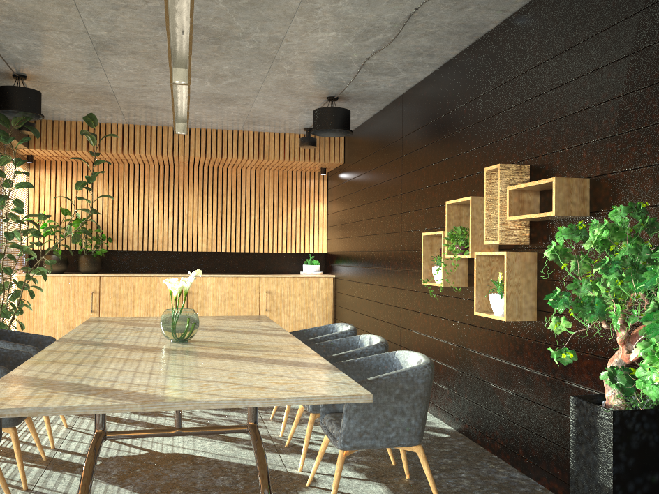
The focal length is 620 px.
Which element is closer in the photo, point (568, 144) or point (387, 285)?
point (568, 144)

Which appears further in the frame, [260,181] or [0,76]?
[260,181]

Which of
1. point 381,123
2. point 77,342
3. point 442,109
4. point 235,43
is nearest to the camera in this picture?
point 77,342

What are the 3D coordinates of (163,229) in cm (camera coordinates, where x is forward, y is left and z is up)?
(1045, 281, 29)

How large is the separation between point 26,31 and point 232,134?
14.0 ft

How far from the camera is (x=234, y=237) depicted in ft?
34.5

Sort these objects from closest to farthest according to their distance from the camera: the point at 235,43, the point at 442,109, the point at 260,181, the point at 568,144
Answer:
the point at 568,144 < the point at 235,43 < the point at 442,109 < the point at 260,181

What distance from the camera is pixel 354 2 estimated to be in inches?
183

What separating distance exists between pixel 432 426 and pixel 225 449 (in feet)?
6.46

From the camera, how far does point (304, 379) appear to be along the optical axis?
10.8 ft

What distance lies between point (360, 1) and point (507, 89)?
1.34 m

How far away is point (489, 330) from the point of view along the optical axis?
16.8ft

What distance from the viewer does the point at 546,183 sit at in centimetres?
398

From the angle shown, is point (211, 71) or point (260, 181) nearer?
point (211, 71)

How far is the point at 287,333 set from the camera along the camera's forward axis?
526 cm

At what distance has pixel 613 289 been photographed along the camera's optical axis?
3060mm

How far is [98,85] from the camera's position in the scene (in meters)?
6.99

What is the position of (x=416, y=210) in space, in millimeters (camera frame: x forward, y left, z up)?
(6789, -952, 402)

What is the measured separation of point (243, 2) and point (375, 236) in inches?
161

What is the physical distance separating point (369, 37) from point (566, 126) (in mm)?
2030

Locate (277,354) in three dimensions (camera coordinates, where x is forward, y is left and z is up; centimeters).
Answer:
(414, 35, -72)

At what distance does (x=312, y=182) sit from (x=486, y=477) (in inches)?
279

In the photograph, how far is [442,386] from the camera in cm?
601
